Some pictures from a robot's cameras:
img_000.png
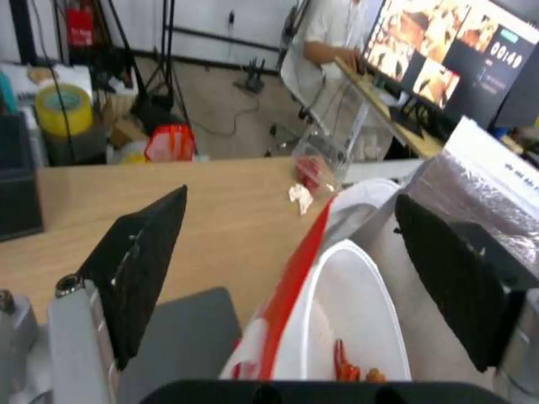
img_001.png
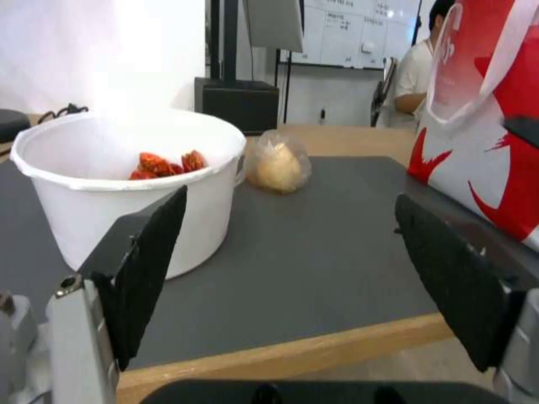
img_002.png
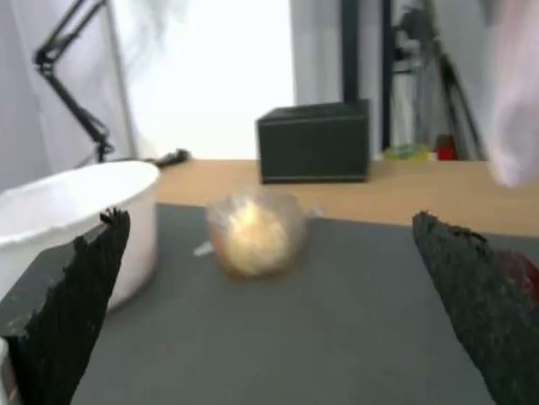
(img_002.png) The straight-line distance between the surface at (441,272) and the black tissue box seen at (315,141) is 1.7 feet.
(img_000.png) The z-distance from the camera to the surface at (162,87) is 7.2 feet.
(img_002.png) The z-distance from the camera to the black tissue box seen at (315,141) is 2.1 feet.
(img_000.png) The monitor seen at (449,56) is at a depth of 3.9 feet.
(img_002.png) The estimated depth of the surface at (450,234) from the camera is 0.4 feet.
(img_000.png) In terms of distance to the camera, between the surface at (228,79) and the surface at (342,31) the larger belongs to the surface at (228,79).
